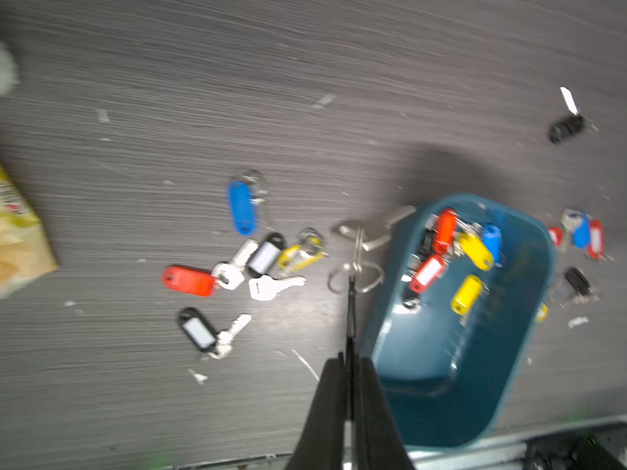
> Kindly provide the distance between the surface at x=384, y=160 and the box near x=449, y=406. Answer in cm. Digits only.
28.0
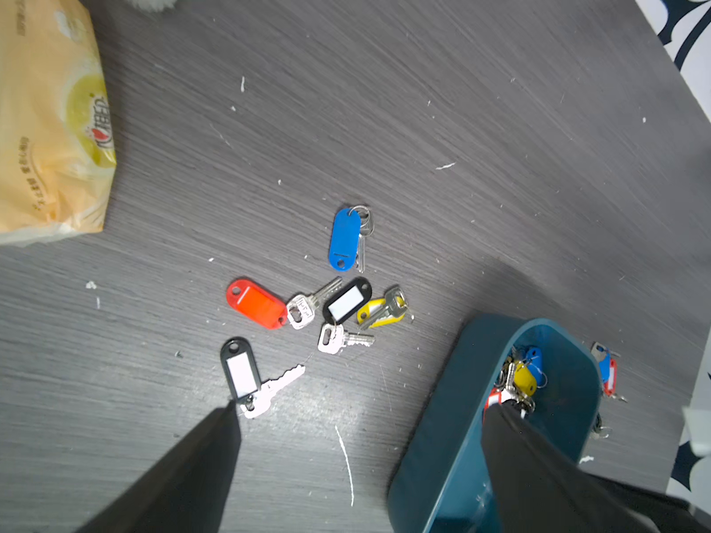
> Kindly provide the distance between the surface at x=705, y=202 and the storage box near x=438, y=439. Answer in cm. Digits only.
63.4
